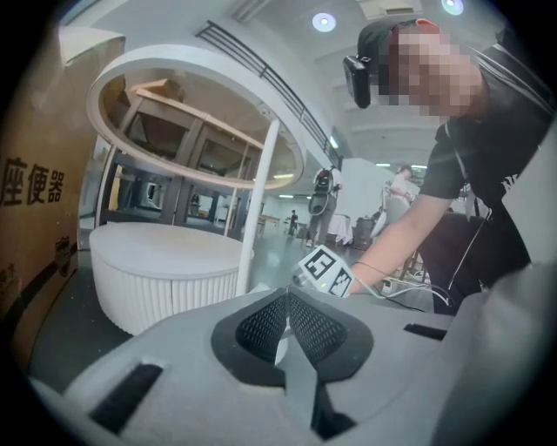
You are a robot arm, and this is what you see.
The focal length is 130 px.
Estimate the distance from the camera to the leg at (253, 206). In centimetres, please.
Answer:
Looks like 15.0 centimetres.
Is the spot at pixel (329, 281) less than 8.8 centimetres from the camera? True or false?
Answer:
False
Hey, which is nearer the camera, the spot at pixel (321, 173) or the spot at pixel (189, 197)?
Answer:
the spot at pixel (189, 197)
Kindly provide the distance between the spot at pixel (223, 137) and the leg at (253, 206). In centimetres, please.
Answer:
approx 75.7 centimetres
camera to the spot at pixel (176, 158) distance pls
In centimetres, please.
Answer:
About 51.1 centimetres.
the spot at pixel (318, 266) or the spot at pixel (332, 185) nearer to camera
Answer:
That would be the spot at pixel (318, 266).
